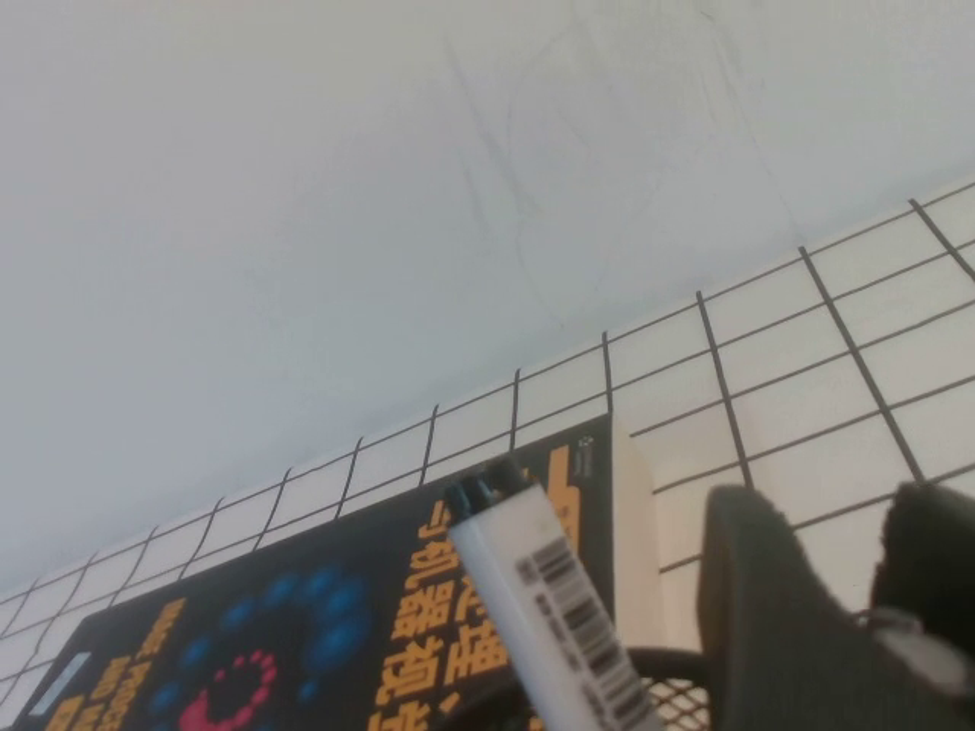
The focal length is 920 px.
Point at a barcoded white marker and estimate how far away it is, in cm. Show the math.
Position in the image: (573, 666)
Edges: (500, 634), (593, 587)
Span in pixels = sqrt((593 - 500)^2 + (634 - 587)^2) = 104 px
True span: about 1.5 cm
Depth = focal length * true span / span in pixels = 920 * 1.5 / 104 = 13.3 cm
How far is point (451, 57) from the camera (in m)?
0.39
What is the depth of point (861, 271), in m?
0.38
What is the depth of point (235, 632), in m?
0.35
